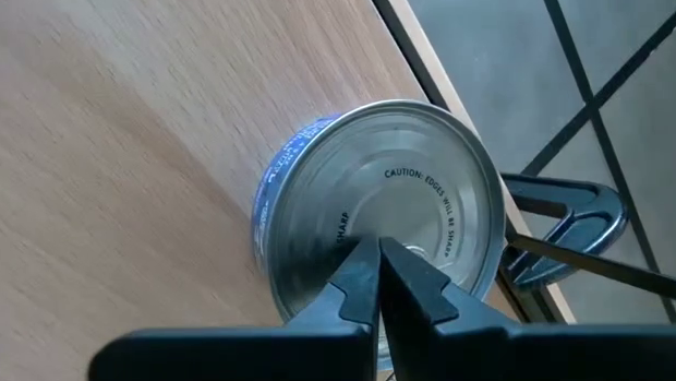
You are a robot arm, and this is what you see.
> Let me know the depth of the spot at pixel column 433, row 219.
Around 11.0 centimetres.
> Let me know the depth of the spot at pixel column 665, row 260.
Around 187.9 centimetres.
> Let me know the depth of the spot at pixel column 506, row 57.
Around 130.4 centimetres.
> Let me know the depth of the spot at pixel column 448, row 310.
Around 6.2 centimetres.
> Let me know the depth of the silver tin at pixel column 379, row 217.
Around 10.5 centimetres.
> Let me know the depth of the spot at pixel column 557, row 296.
Around 23.4 centimetres.
